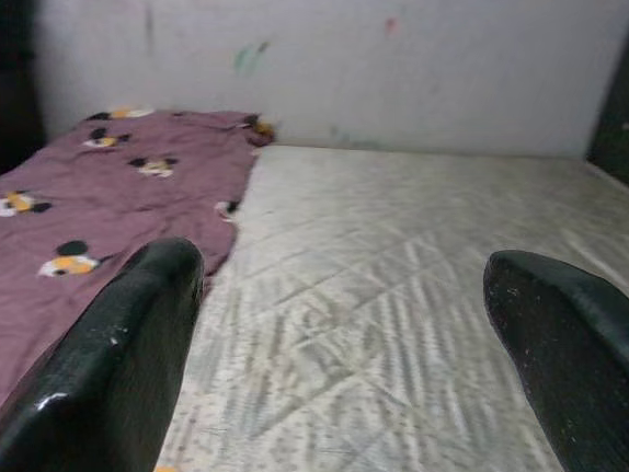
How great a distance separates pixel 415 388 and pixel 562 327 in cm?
56.6

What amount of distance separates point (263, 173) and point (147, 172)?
0.991 ft

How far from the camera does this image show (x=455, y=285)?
807 millimetres

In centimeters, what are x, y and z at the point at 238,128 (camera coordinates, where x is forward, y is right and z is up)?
(137.2, -23.6, 33.2)

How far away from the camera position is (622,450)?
0.200ft

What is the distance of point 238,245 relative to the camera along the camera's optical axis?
897 mm

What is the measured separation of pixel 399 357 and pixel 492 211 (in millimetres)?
584

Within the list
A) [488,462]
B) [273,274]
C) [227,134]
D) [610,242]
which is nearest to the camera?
[488,462]

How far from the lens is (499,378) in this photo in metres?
0.618

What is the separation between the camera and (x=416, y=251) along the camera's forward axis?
35.61 inches

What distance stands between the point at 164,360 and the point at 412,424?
1.754 feet

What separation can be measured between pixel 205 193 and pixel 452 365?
67.5 centimetres

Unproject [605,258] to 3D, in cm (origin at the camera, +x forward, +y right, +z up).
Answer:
(91.3, 60.2, -4.8)

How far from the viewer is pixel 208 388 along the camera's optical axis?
0.585 m

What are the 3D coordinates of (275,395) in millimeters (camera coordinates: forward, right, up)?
(579, -51, -208)

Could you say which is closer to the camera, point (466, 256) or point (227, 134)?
point (466, 256)

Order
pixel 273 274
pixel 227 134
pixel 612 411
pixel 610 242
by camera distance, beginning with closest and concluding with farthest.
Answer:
pixel 612 411
pixel 273 274
pixel 610 242
pixel 227 134

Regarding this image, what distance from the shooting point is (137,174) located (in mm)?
1118

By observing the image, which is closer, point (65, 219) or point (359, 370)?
point (359, 370)

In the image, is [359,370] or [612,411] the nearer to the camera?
[612,411]

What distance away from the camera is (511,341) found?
0.091 metres

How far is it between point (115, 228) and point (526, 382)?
92.7cm

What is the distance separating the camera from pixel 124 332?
2.57 inches
